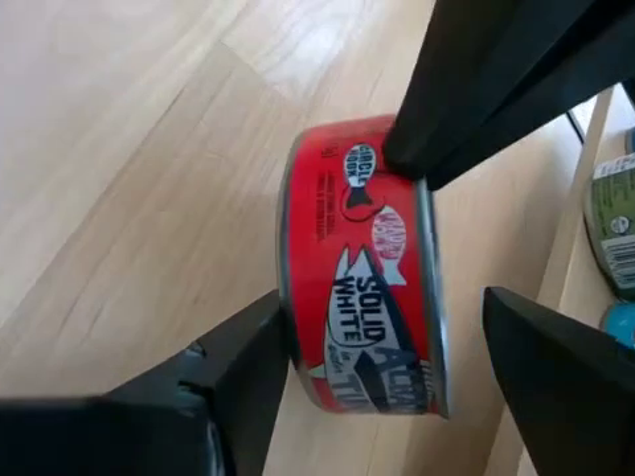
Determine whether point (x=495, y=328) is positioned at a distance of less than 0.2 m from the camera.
yes

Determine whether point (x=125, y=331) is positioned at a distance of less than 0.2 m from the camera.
yes

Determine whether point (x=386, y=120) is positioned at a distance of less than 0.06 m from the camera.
no

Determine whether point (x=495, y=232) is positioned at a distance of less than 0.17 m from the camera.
no

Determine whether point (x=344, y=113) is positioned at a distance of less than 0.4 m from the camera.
yes

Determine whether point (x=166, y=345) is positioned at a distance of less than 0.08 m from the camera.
no

